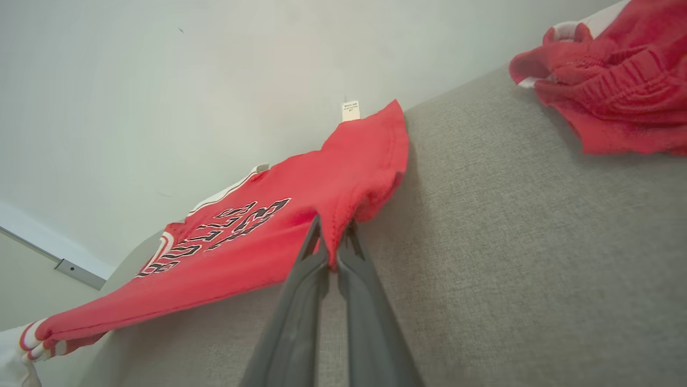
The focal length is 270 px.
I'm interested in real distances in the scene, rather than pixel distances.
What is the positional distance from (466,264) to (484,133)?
105 mm

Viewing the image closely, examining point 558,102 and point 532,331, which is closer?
point 532,331

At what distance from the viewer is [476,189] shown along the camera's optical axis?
0.163 meters

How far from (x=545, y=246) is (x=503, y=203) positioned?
32mm

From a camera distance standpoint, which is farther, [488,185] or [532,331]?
[488,185]

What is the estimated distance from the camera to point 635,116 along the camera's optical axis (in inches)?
4.77

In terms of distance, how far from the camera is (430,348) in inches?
4.74

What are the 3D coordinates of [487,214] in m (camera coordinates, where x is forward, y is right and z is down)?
(0.150, 0.083, 0.013)

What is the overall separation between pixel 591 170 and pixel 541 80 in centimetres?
7.1

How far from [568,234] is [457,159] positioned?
8.1 cm

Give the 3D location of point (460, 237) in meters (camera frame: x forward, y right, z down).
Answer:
(0.148, 0.066, 0.026)

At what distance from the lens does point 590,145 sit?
0.127 metres

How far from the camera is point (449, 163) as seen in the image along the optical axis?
0.188 m

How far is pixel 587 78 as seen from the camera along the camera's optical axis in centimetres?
13.1

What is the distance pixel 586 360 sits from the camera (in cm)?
9.4

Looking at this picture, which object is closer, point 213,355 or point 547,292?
point 547,292

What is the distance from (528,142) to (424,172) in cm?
6.8

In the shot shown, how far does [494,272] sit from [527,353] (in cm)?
3.6

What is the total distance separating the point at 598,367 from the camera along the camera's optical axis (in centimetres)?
9.1

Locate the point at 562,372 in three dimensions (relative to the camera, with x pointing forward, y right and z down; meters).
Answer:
(0.095, 0.084, 0.069)

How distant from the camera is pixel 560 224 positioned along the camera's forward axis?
128mm
